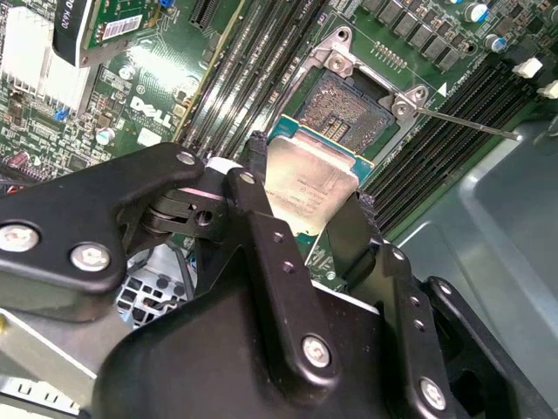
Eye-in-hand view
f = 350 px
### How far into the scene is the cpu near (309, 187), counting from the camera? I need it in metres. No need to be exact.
About 0.15 metres.

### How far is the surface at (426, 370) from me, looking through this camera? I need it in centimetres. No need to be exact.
About 7 centimetres.

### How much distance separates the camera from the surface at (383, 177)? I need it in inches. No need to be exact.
About 9 inches.

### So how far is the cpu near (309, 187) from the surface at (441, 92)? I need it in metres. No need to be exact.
About 0.11 metres.

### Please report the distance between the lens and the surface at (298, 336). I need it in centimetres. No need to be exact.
About 6 centimetres.

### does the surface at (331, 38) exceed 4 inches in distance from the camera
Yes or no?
Yes.

